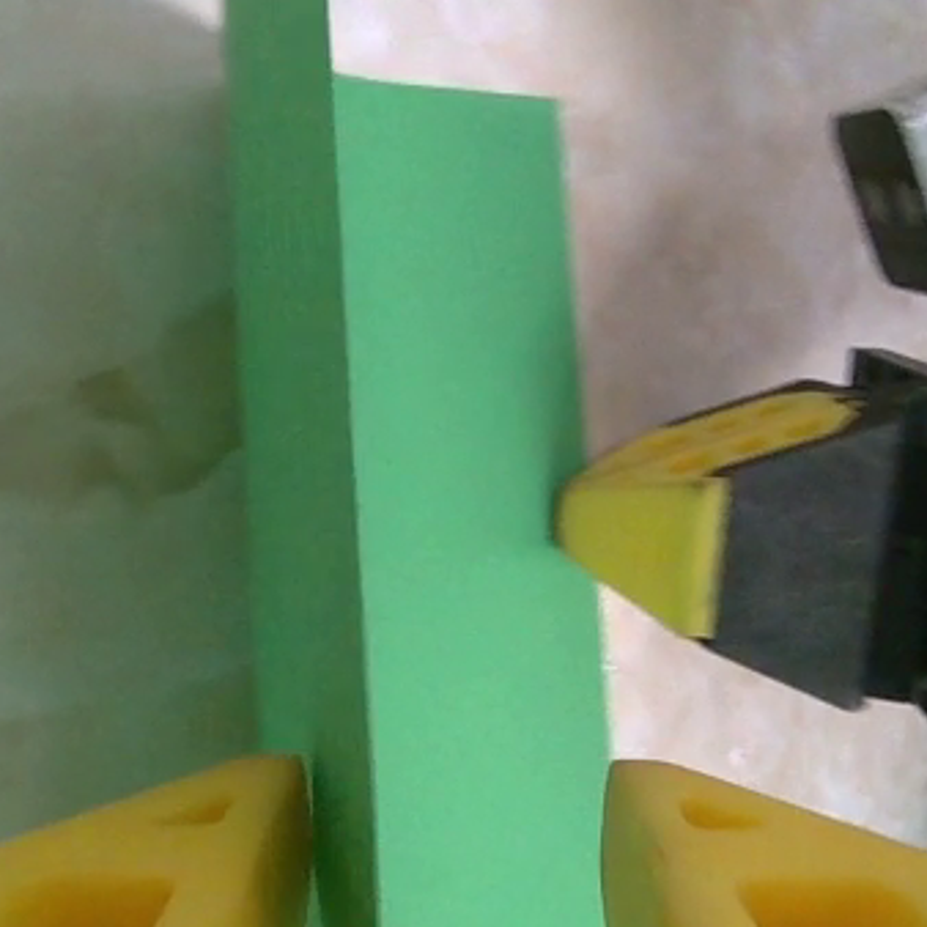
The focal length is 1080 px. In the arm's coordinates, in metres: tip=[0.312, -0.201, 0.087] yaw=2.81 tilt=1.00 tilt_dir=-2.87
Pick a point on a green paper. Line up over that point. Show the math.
Green paper: at (426, 629)
Going straight down, the gripper lands at: (10, 692)
Gap right in the image ≈ 0.082 m
Gap up in the image ≈ -0.001 m
Image right, in the arm's axes = (cos(yaw), sin(yaw)) = (cos(2.81), sin(2.81)) = (-0.946, 0.326)
Image up, in the arm's axes = (-sin(yaw), cos(yaw)) = (-0.326, -0.946)
Move = gap right * image right + gap up * image up = 0.082 * (-0.946, 0.326) + (-0.001) * (-0.326, -0.946) = (-0.077, 0.028) m
Target = tip + move = (0.312, -0.201) + (-0.077, 0.028) = (0.235, -0.173) m
Distance to move = sqrt((-0.077)^2 + 0.028^2) = 0.082 m
Lined up already (within 0.02 m)? 0.082 >= 0.02, so no
